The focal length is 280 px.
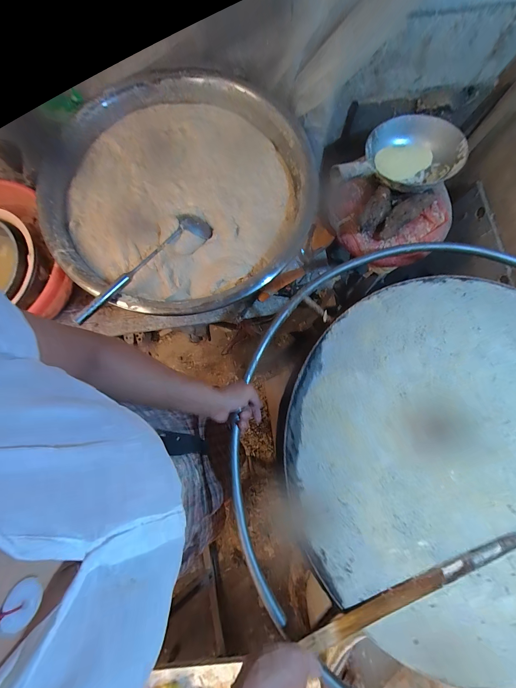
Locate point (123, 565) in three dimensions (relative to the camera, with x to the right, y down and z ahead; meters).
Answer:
(-0.104, 0.171, 0.216)

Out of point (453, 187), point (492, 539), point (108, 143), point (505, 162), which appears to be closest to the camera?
point (492, 539)

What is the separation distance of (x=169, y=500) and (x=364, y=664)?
30.14 inches

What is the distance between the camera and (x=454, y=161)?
2.193 feet

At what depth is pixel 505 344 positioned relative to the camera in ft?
1.674

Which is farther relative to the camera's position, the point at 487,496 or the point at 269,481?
the point at 269,481

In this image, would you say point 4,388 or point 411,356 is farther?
point 411,356

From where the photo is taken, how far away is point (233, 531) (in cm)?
105.5

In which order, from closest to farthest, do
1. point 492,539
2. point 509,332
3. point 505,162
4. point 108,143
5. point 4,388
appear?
point 4,388, point 492,539, point 509,332, point 108,143, point 505,162

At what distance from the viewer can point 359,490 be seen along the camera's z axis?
453mm

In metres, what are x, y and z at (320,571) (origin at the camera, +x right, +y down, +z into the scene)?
(0.098, 0.354, 0.434)

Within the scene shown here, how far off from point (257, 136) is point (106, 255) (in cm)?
47.3

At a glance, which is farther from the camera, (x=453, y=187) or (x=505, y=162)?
(x=453, y=187)

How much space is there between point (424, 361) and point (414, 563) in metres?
0.320

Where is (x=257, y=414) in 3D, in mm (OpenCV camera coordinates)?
(-1, 136, 540)

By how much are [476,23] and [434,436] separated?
945 mm

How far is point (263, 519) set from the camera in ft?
3.327

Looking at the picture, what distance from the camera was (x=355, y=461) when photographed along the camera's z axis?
463 millimetres

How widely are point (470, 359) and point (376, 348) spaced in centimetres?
17.1

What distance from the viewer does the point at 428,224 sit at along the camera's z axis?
71.3 cm

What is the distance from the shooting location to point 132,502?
23.3 centimetres

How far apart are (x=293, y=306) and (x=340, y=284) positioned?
76.6cm

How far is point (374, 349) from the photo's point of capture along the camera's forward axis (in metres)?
0.503
